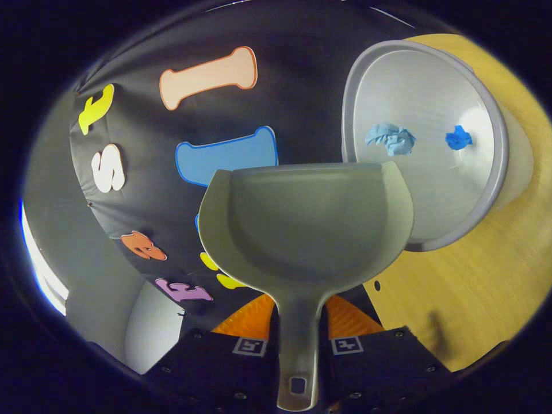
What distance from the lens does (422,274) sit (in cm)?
32.5

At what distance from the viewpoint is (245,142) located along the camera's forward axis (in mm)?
490

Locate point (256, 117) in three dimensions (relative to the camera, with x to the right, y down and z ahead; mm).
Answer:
(-60, -280, 451)

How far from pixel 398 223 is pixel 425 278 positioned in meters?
0.373

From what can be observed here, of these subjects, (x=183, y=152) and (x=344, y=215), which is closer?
(x=344, y=215)

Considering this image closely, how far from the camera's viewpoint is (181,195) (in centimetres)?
57.9

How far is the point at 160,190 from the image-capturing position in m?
0.573

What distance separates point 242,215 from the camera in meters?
0.185

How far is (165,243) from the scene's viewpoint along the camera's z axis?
691 millimetres

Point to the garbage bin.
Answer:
(495, 172)

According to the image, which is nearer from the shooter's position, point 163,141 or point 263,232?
point 263,232

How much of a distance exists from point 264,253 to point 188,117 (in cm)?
51.9

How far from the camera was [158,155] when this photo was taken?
0.509m

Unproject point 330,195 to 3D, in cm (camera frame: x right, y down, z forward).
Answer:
(5.2, -1.2, 17.0)

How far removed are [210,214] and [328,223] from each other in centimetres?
11.2

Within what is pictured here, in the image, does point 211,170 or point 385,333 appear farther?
point 211,170

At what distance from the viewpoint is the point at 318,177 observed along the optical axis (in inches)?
7.03

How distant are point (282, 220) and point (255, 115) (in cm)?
41.3

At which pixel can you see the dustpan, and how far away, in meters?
(304, 229), 0.165 meters
